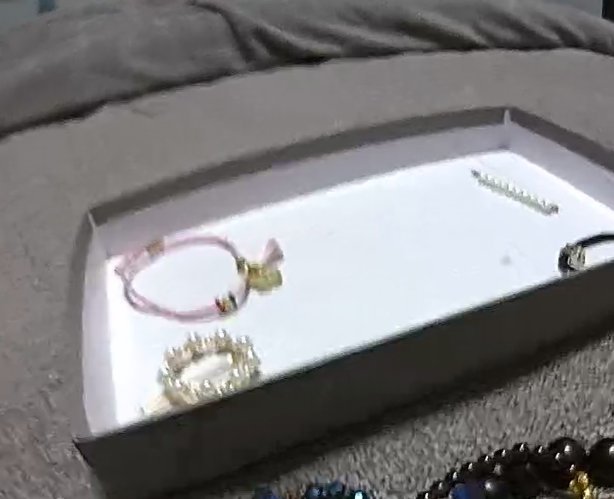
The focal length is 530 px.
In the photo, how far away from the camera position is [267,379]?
0.14 metres

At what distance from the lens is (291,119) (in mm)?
494

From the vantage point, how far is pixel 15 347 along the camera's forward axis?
9.48 inches

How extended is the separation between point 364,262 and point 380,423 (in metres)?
0.10

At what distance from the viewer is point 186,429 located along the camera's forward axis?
14.3cm

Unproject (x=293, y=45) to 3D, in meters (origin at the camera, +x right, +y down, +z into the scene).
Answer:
(-0.024, -0.291, 0.713)

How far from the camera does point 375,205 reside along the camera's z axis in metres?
0.31

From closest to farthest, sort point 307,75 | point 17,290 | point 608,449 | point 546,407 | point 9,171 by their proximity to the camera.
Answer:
point 608,449 → point 546,407 → point 17,290 → point 9,171 → point 307,75

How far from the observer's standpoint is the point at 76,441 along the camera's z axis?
0.440ft

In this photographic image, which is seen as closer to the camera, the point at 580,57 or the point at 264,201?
the point at 264,201

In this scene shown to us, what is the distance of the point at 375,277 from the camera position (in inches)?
9.76

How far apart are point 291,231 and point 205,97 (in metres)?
0.39

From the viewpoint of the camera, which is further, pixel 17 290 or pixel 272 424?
pixel 17 290

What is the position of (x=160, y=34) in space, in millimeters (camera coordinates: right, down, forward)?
(-212, -316, 699)

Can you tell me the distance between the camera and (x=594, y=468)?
134 millimetres

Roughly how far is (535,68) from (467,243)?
52.8cm

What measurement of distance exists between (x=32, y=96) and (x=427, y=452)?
2.351 feet

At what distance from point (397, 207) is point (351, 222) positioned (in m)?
0.03

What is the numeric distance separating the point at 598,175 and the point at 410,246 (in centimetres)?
13.5

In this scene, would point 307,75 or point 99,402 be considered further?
point 307,75

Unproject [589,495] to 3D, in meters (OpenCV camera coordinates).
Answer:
(0.079, 0.066, 0.121)

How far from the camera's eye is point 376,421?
0.17 m

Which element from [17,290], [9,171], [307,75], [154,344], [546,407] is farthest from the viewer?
[307,75]
